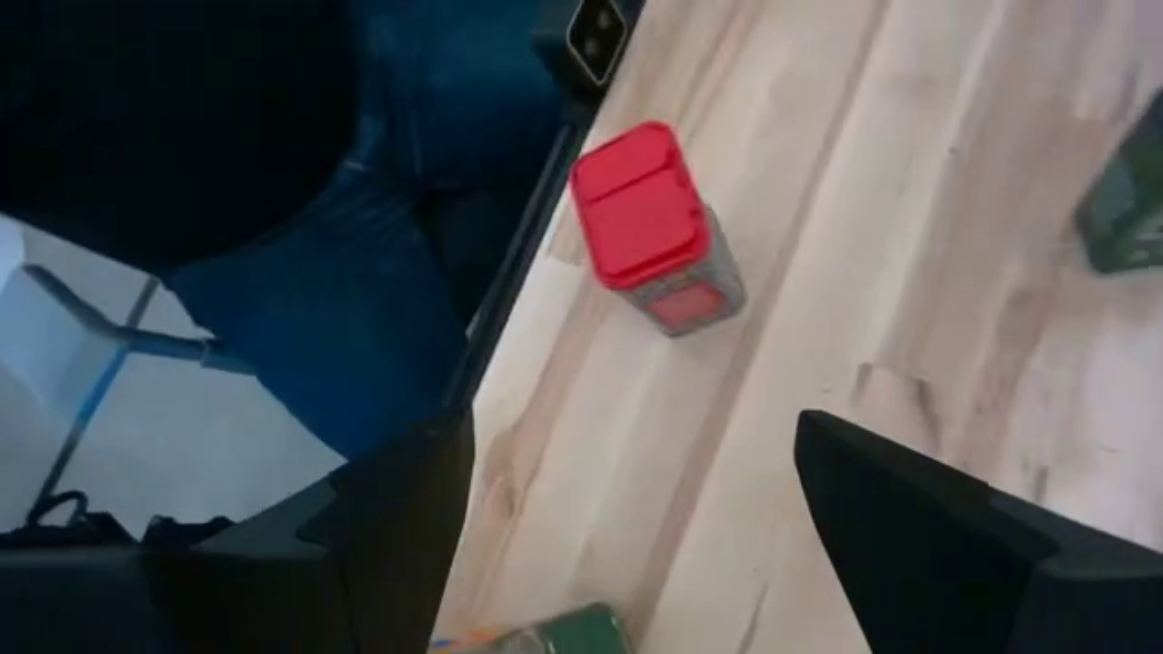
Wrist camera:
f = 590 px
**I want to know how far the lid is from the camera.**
23.2 cm

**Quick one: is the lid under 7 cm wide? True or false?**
true

